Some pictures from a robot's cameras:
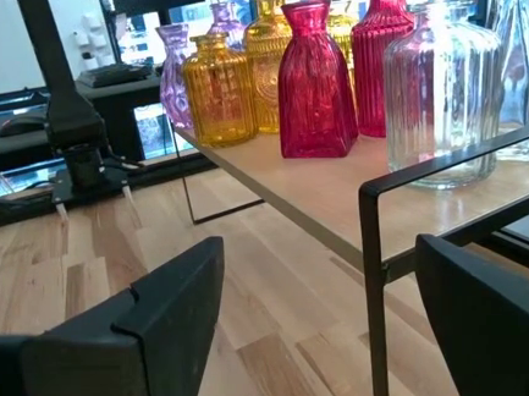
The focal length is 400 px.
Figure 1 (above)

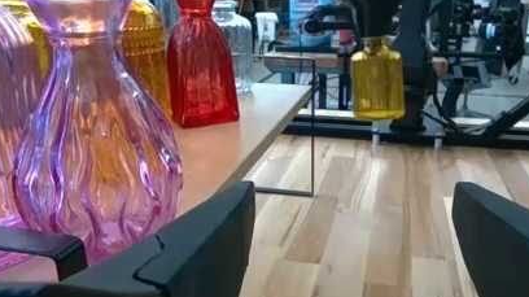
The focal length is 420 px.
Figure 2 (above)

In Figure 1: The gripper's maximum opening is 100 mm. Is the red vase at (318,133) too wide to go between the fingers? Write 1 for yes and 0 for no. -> 0
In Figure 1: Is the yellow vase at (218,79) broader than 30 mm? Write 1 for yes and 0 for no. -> 1
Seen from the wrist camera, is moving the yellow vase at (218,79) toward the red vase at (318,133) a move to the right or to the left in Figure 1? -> right
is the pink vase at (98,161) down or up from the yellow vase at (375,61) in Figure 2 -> down
